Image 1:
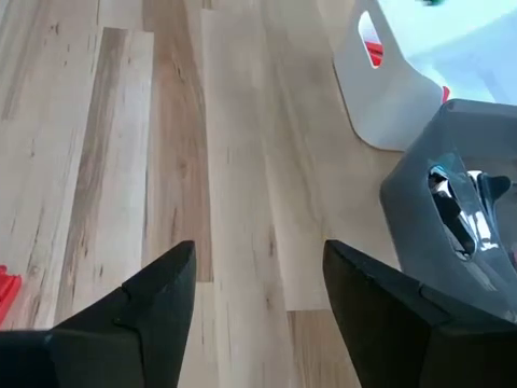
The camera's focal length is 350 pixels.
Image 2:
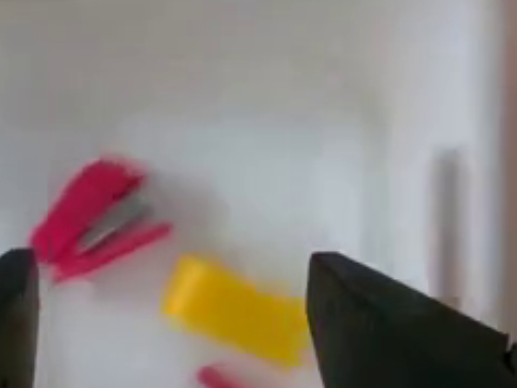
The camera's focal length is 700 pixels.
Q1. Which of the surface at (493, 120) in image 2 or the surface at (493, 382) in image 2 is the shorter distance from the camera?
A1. surface at (493, 382) in image 2

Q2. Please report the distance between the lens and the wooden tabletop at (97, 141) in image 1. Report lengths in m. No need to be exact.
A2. 0.24

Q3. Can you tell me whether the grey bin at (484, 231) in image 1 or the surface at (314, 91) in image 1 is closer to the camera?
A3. grey bin at (484, 231) in image 1

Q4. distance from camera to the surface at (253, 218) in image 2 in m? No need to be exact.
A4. 0.20

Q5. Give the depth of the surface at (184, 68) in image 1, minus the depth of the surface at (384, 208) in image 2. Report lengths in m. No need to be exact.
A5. 0.10

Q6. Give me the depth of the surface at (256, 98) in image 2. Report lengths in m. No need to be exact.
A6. 0.20

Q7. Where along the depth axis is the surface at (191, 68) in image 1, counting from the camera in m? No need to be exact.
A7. 0.30

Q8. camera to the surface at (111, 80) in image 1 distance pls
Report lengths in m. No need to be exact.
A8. 0.27

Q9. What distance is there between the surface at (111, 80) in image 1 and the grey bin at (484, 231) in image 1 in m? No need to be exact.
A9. 0.27

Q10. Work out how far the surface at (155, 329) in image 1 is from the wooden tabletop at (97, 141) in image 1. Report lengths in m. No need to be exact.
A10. 0.21

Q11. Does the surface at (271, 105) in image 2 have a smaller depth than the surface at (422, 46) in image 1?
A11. Yes

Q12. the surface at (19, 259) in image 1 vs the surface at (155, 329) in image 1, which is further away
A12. surface at (19, 259) in image 1

